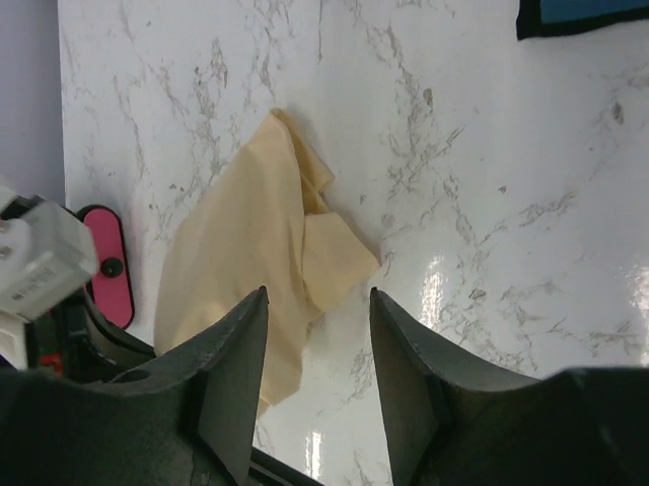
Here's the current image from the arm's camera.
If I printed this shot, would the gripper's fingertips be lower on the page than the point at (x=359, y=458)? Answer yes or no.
No.
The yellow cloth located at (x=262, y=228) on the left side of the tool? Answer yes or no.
yes
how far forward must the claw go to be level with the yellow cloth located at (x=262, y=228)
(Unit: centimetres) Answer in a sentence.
The axial distance from the jaws to the yellow cloth located at (x=262, y=228) is 16.3 centimetres.
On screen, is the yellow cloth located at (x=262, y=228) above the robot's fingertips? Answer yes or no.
Yes.
